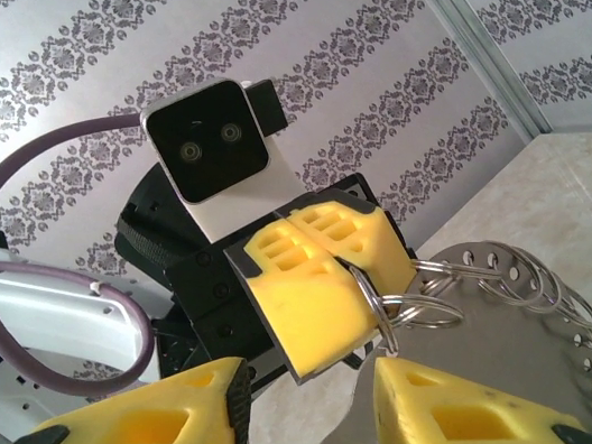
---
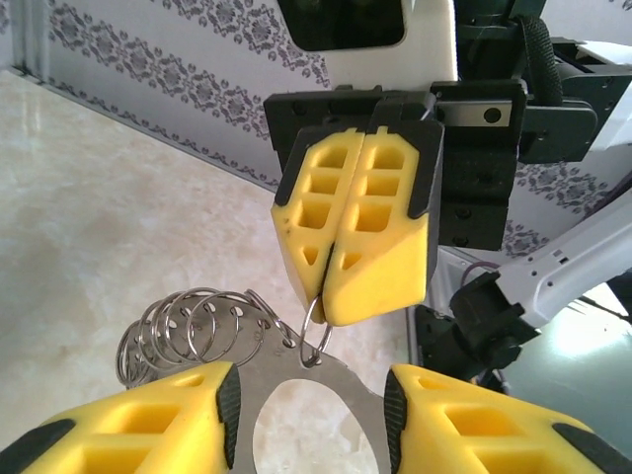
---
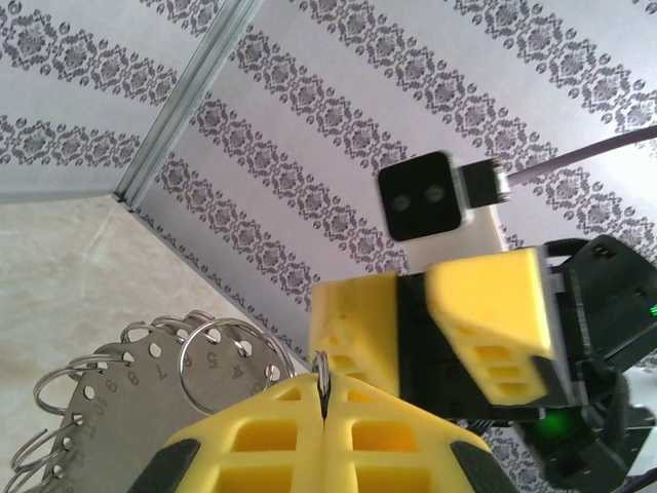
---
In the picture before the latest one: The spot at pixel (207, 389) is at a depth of 7.6cm.
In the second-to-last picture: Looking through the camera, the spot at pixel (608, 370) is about 67.4cm away.
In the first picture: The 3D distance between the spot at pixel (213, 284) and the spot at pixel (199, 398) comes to 11.1cm.
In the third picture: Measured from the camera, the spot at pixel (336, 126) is 67.6cm away.
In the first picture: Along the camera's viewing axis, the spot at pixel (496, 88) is 78.5cm out.
